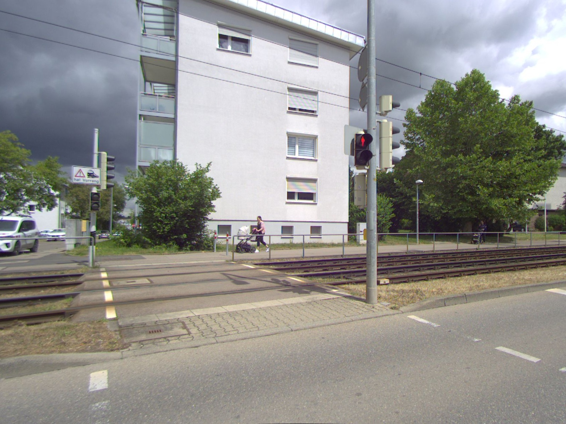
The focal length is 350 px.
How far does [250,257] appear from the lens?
13.0 metres

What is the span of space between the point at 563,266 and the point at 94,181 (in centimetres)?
1493

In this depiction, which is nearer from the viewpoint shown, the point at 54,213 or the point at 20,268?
the point at 20,268

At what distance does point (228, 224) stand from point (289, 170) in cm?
474

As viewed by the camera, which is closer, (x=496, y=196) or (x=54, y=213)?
(x=496, y=196)

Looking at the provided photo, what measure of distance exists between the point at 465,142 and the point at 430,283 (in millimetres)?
24612

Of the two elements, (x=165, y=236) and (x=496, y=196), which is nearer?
(x=165, y=236)

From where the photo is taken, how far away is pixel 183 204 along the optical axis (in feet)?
50.2

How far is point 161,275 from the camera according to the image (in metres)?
8.59

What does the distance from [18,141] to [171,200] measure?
44280mm

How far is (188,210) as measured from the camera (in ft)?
51.3

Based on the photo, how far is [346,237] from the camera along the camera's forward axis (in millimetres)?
22497

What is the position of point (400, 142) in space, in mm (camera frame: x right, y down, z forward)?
(10215, -5812, 29591)

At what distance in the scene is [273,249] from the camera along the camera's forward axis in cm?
1587

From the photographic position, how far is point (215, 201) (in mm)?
19577

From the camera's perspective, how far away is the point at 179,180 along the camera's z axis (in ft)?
53.3

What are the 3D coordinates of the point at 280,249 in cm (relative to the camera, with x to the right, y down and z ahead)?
(-11, 167, 1631)

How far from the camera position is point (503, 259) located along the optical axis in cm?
1396

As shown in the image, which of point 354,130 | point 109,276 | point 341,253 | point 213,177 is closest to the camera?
point 354,130

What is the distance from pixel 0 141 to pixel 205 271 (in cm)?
5217

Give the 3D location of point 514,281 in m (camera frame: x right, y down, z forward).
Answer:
(5.32, 1.53, 7.70)

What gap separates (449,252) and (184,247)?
12795mm

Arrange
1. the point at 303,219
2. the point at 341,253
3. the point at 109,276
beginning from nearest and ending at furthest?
1. the point at 109,276
2. the point at 341,253
3. the point at 303,219
